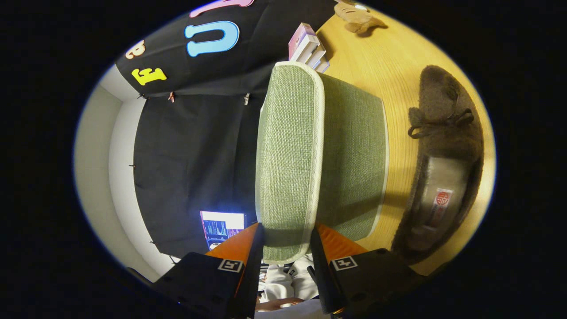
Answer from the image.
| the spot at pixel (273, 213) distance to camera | 122 mm |
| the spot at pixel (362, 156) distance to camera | 165 mm |
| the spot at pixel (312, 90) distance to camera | 111 mm |
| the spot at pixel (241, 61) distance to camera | 625 mm |
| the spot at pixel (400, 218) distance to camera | 153 mm |
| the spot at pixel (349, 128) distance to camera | 156 mm |
